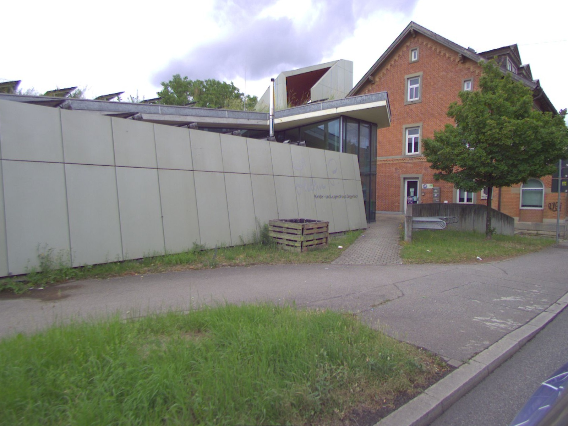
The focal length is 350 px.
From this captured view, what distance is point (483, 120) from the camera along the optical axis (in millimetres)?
13409

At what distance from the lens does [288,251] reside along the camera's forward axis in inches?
374

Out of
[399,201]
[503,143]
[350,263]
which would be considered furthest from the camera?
[399,201]

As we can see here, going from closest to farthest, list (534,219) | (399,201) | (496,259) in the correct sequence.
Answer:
(496,259), (534,219), (399,201)

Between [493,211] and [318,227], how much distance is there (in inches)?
498

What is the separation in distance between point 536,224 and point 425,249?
13.1 meters

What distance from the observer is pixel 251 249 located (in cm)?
912

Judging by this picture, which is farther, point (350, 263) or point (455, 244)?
point (455, 244)

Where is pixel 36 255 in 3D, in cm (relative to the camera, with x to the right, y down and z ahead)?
(-456, 75, 633)

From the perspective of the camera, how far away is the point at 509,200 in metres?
20.6

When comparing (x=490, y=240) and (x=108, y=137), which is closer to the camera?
(x=108, y=137)

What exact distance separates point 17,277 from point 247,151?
643 cm

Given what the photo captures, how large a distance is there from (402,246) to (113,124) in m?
8.80

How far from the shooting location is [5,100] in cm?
624

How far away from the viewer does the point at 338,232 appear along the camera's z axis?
13181 mm

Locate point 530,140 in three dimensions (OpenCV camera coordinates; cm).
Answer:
(888, -253, 1304)

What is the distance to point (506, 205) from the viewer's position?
20.7 meters

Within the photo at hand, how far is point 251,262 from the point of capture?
27.0 feet

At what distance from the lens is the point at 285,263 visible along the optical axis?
8.26 meters

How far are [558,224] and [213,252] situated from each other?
1921 centimetres

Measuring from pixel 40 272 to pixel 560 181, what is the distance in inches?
778

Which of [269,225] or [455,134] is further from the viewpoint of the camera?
[455,134]

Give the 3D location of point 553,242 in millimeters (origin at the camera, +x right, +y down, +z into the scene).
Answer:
(11308, 1204, 15281)
